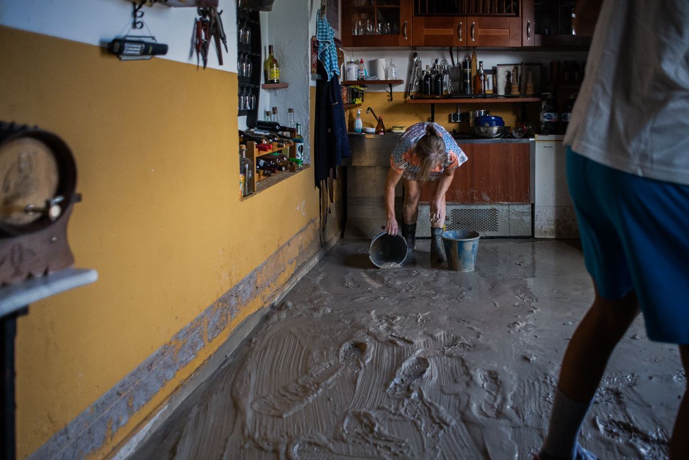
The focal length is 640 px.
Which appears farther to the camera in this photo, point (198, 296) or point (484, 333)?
point (484, 333)

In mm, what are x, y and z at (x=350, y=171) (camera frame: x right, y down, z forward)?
(52, -502, 5543)

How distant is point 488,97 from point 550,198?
1.06 meters

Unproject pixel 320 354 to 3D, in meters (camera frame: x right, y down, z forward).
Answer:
(-0.10, 0.54, 2.76)

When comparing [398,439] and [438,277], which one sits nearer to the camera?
[398,439]

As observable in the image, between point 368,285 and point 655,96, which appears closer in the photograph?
point 655,96

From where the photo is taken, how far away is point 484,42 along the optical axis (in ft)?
18.3

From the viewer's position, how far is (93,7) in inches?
70.0

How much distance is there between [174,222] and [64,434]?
86 cm

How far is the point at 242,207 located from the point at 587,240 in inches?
75.0

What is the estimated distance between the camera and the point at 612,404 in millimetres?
2215

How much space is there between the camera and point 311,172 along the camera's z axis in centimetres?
458

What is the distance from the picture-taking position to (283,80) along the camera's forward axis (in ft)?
14.4

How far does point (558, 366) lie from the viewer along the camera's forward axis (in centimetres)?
260

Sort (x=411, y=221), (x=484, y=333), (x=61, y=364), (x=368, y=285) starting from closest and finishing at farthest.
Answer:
(x=61, y=364) < (x=484, y=333) < (x=368, y=285) < (x=411, y=221)

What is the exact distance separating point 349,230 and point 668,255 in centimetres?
445

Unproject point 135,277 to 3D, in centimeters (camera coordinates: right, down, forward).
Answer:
(-66, 15, 203)

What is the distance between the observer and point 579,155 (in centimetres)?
139

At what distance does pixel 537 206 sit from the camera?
540cm

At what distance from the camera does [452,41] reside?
5609mm

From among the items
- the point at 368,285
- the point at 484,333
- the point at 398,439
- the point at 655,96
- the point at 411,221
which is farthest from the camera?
the point at 411,221

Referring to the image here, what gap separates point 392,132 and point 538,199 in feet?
4.67

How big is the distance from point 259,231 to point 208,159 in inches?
29.8
